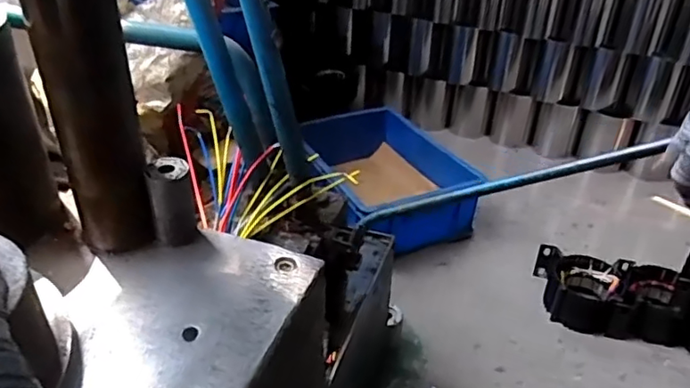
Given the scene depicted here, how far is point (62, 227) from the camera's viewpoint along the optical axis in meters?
0.530

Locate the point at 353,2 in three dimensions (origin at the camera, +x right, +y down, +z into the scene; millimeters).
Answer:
(24, -549, 1652)

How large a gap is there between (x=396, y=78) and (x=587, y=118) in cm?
54.1

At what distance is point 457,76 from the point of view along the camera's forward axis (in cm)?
163.8

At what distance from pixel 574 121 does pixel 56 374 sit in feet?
4.720

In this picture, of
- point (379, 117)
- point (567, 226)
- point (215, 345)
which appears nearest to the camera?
point (215, 345)

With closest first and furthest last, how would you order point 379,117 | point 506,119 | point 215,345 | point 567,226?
point 215,345, point 567,226, point 379,117, point 506,119

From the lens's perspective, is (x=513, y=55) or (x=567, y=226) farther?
(x=513, y=55)

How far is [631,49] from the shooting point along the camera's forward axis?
138.9 centimetres

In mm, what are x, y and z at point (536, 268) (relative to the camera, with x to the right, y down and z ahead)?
(387, 151, 1168)

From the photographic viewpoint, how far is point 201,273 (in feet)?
1.615

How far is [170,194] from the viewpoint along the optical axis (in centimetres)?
48.8

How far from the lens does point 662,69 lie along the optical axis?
1.382m

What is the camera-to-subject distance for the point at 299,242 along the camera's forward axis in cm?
66.5

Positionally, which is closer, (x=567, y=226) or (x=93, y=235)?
(x=93, y=235)

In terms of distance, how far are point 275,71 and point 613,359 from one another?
0.787m

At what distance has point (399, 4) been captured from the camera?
161.3cm

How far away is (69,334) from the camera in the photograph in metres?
0.407

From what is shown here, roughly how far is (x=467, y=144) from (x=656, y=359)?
0.804 meters

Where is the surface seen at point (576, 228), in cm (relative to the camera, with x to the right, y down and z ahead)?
(52.9, 7.8, 132.0)

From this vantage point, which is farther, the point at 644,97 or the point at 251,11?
the point at 644,97

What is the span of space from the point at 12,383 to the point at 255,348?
187 millimetres

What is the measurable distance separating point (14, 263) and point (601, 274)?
101.2cm
